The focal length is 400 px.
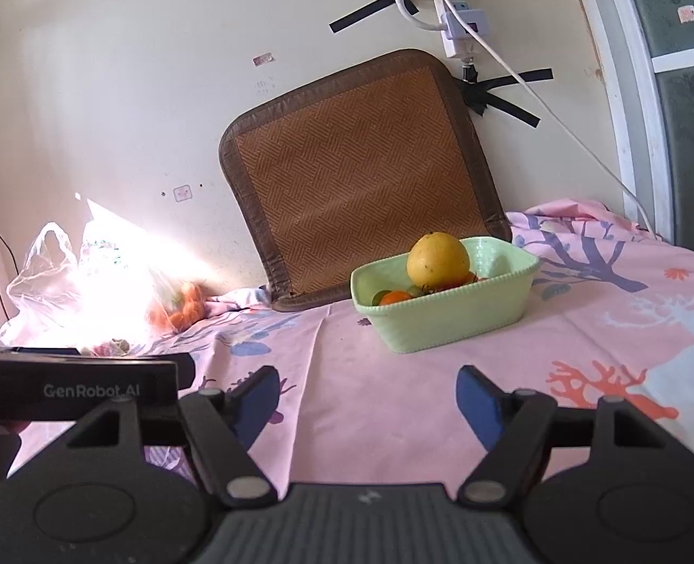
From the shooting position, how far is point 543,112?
1.805 ft

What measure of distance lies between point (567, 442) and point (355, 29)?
63.2cm

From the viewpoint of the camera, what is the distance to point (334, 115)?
1.863ft

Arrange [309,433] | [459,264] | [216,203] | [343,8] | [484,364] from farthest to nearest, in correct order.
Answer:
[216,203] > [343,8] > [459,264] > [484,364] > [309,433]

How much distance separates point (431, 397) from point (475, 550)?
24.6 cm

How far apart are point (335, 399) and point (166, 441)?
23.6cm

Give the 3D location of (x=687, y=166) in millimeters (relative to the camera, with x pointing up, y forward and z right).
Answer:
(167, 404, 488)

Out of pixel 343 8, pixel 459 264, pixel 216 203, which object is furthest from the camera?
pixel 216 203

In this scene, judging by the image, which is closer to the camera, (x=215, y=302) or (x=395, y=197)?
(x=395, y=197)

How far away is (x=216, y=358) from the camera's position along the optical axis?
434 millimetres

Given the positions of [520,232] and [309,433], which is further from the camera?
[520,232]

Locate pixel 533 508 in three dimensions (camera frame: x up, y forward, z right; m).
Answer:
(-0.035, 0.049, 0.028)

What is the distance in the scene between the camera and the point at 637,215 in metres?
0.54

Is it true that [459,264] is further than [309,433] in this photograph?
Yes

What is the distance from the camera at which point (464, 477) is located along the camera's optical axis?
0.660ft

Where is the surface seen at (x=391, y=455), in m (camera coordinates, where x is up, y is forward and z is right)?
(-0.109, 0.235, 0.027)

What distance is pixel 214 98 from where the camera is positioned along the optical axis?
0.59m

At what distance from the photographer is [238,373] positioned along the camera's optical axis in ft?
1.32

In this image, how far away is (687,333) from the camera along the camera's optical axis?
22.8cm

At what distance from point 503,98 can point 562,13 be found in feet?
0.68

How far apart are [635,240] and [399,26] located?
1.564 feet

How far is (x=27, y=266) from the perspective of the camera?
45.3 centimetres

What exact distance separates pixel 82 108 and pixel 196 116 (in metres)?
0.27
